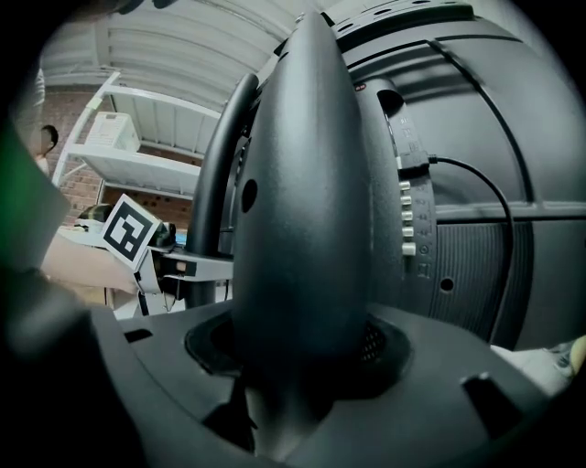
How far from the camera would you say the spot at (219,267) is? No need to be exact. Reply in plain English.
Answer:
The distance between the lens and the spot at (219,267) is 0.17 metres.
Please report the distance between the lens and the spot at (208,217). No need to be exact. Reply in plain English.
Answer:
The scene depth at the spot at (208,217) is 0.19 metres.
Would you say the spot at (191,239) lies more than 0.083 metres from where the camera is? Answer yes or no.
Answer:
yes
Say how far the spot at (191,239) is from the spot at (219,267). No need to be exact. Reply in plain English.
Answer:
The segment joining the spot at (191,239) and the spot at (219,267) has a length of 0.07 metres.
